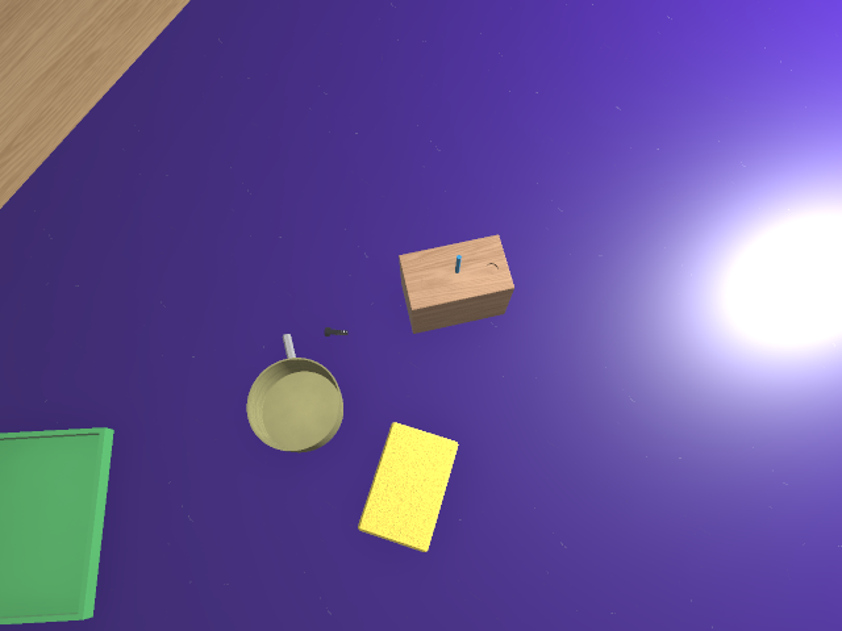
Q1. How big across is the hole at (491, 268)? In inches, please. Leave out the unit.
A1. 0.5

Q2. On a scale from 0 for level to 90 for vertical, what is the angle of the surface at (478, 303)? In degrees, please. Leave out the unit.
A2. 90

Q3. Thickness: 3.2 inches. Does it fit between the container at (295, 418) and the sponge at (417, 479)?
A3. no

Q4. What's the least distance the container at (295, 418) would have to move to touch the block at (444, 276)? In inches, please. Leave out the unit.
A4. 3.8

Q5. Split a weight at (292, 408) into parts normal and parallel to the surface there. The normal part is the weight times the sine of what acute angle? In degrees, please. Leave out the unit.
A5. 90

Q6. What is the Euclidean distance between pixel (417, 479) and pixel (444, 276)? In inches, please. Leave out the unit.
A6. 7.8

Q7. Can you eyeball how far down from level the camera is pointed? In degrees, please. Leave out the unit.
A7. 71

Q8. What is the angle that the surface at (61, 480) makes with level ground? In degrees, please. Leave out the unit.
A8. 0

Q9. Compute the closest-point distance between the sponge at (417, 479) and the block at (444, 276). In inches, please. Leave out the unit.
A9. 4.0

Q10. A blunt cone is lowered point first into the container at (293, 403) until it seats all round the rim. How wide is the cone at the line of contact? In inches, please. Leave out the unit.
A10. 3.5

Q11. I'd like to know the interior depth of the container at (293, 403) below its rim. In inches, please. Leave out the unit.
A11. 1.6

